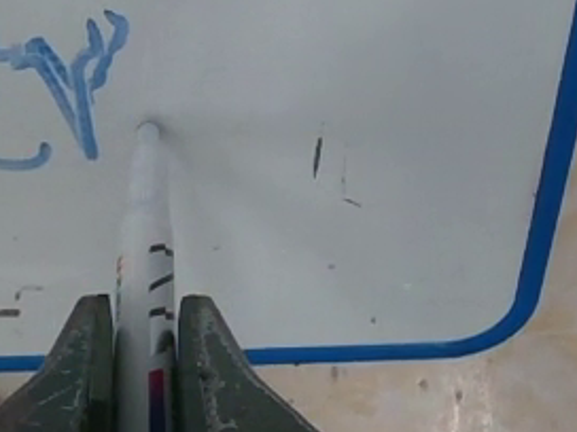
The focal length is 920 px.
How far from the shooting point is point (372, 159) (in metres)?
0.194

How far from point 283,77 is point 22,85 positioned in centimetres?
5.1

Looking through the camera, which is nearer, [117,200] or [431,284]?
[117,200]

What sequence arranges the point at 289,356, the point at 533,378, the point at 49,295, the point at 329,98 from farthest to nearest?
1. the point at 533,378
2. the point at 289,356
3. the point at 49,295
4. the point at 329,98

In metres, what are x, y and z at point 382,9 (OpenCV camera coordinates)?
(0.017, -0.038, 0.169)

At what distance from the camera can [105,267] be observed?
0.211m

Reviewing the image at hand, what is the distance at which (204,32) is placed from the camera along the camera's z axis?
16.9 centimetres

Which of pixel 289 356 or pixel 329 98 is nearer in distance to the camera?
pixel 329 98

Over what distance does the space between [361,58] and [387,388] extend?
11.7 centimetres

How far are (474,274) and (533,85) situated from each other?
53 millimetres

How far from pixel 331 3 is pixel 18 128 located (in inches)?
2.66

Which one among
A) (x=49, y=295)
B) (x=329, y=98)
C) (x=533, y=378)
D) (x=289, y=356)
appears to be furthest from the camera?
(x=533, y=378)

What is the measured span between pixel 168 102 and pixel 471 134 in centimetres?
6.2

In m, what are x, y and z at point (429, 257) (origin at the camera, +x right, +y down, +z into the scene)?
(0.032, 0.009, 0.216)

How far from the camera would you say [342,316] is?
227mm

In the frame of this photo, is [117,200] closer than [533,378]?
Yes

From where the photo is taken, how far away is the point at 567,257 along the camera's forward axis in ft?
0.887

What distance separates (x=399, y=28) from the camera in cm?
17.2

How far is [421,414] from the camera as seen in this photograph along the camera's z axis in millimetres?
262

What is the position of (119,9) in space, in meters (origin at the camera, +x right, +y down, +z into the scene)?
(-0.031, -0.038, 0.165)

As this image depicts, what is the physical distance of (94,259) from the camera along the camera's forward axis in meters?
0.209

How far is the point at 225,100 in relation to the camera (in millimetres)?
181

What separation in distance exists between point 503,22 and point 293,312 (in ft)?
0.288
